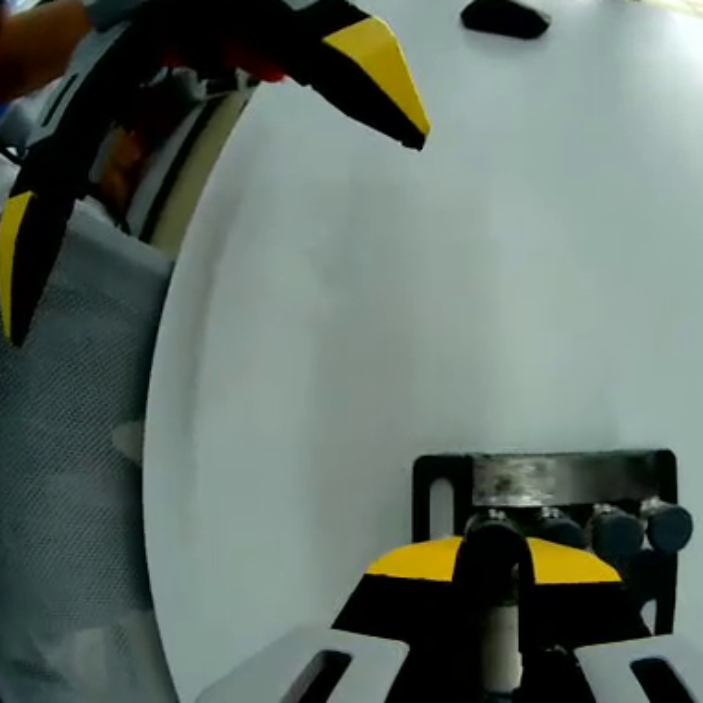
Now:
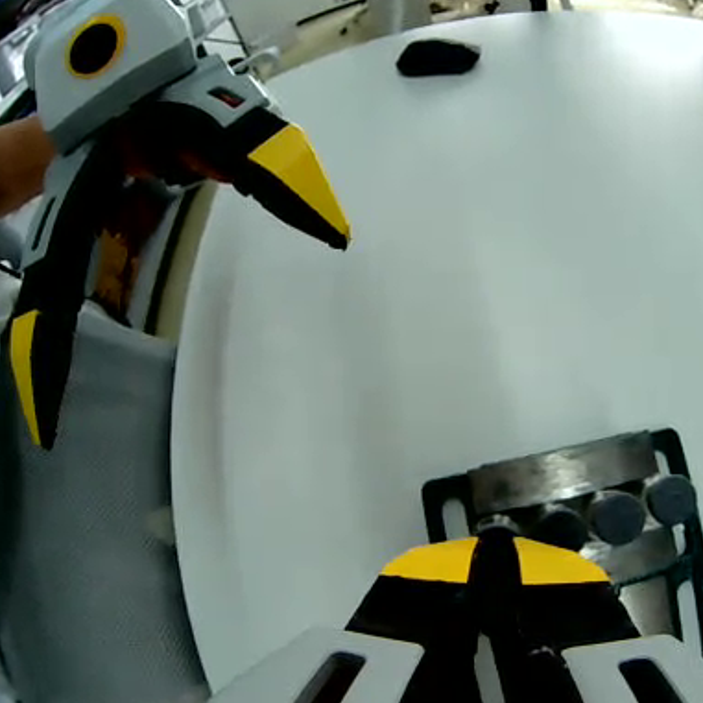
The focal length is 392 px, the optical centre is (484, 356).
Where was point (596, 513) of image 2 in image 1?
[600, 528]
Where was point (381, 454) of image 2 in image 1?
[373, 417]
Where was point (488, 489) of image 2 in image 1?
[490, 483]
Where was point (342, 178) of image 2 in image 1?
hidden
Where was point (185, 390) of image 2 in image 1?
[173, 309]
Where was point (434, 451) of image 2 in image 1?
[430, 424]
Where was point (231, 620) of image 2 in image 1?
[186, 562]
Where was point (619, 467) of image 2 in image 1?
[621, 483]
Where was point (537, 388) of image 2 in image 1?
[548, 381]
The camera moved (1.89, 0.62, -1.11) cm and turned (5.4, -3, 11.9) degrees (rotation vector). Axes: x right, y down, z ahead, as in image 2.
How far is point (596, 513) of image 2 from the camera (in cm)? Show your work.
Same point in image 1: (600, 528)
Lens distortion: too large to triangulate
Depth by eye ≈ 12.4 cm
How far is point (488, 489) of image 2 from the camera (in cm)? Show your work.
Same point in image 1: (490, 483)
Lens distortion: small
Without the rotation = (490, 483) rotated by (-5.4, 3, -11.9) degrees = (542, 519)
Disparity in x = 542 − 488 = 54 px
Pixels from centre = 542 − 484 = 58 px
Depth = (focal length × move right − pixels from centre × move ahead) / disparity = (392 × 1.89 − 58 × (-1.11)) / 54 = (740.88 − (-64.38)) / 54 = 805.26 / 54 = 14.9 cm
